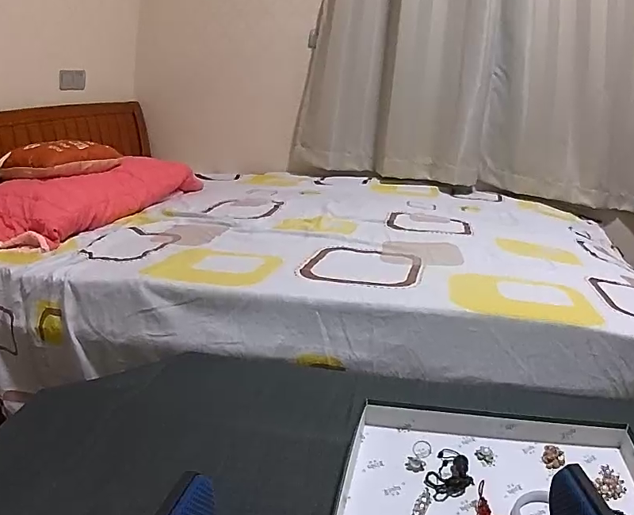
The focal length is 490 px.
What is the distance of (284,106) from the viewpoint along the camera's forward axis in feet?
6.993

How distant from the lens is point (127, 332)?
0.814m

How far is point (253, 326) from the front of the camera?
76.9cm

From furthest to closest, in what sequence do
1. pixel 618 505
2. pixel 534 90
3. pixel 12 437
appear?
pixel 534 90, pixel 12 437, pixel 618 505

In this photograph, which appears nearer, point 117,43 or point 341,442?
point 341,442

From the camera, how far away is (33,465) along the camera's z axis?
450mm

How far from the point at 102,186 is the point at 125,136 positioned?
90.2cm

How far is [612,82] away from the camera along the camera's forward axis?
1.669 metres

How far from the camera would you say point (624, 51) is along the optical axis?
162.1cm

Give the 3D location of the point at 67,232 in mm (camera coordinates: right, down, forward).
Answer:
(-648, -89, 1149)

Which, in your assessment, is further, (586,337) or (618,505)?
(586,337)

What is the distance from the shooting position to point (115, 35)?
2.021m

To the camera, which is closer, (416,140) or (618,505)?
(618,505)

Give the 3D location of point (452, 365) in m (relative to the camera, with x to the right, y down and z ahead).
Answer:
(0.202, 0.159, 0.690)

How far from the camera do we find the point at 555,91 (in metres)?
1.738

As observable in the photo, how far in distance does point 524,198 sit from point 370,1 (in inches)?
41.91

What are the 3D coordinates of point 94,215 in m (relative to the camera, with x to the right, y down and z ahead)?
(-0.626, -0.138, 1.270)

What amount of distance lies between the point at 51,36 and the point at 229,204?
3.710 feet

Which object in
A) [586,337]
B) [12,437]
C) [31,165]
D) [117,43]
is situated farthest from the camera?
[117,43]

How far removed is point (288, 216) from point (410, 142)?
0.832 m

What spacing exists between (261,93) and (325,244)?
1.314 meters

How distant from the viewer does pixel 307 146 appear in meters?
2.090

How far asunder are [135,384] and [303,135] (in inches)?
63.88
